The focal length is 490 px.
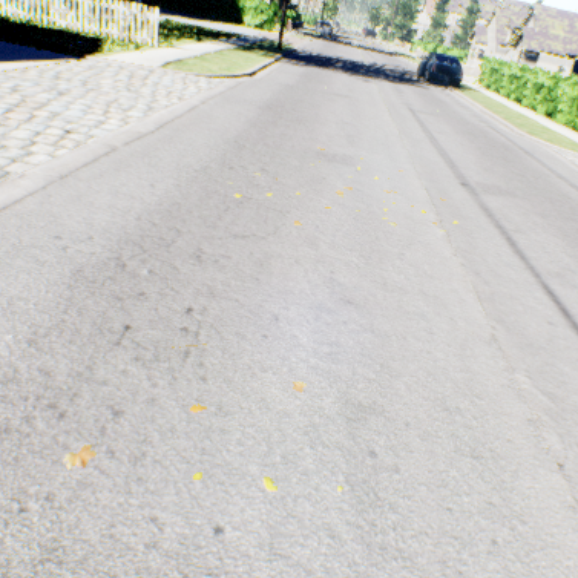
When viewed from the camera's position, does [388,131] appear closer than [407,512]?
No

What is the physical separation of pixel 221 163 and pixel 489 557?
5807 millimetres

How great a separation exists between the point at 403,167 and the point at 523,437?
6270mm

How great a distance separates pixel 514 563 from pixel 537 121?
64.0 feet

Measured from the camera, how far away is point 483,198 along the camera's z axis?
757 cm

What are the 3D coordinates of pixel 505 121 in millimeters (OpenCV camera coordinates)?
(7651, -5926, 16011)

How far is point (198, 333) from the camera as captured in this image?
11.6 ft

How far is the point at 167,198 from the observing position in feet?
18.2

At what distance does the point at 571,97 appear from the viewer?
18242 millimetres

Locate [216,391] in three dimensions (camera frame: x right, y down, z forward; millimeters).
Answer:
(-406, 592, 3081)

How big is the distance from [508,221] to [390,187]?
5.94 feet

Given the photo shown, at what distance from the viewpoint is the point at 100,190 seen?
17.8ft

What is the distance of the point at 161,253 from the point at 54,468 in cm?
221

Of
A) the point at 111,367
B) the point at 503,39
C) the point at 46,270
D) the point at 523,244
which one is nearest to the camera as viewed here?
the point at 111,367

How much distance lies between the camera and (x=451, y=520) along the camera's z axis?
2.51 m

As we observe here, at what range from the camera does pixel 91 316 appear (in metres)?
3.56

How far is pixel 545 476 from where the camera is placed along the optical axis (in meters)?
2.81

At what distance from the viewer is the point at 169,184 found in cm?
590

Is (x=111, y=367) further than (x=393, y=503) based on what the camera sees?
Yes

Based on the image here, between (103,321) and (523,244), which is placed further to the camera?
(523,244)

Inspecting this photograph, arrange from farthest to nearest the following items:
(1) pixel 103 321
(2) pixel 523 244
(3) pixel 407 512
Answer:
(2) pixel 523 244
(1) pixel 103 321
(3) pixel 407 512

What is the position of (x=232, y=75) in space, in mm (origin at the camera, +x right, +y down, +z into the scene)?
(-1596, -6228, 13992)

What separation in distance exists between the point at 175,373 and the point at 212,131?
619cm
